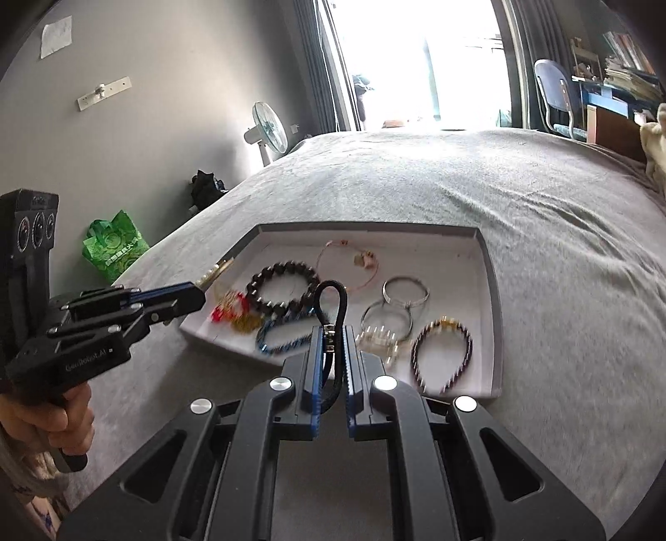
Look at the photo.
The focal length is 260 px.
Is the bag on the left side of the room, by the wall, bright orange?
No, the bag by the wall is green.
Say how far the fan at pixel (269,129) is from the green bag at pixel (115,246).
Approximately 48.2 inches.
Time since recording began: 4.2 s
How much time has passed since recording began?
4.2 s
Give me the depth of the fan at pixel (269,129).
Depth: 60.1 inches.
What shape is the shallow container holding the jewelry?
The container is rectangular.
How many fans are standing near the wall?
There is one fan near the wall.
